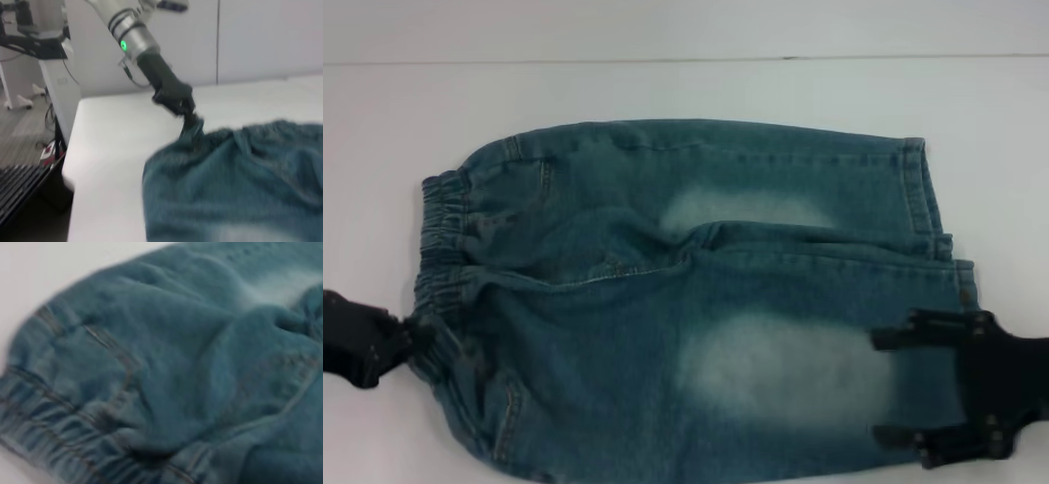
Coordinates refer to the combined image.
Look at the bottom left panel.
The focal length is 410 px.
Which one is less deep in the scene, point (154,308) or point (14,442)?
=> point (14,442)
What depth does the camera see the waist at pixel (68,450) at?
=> roughly 0.255 meters
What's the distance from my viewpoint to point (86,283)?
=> roughly 0.357 meters
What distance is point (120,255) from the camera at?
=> roughly 0.431 meters
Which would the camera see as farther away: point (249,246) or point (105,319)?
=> point (249,246)
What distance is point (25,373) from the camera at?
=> roughly 0.288 meters
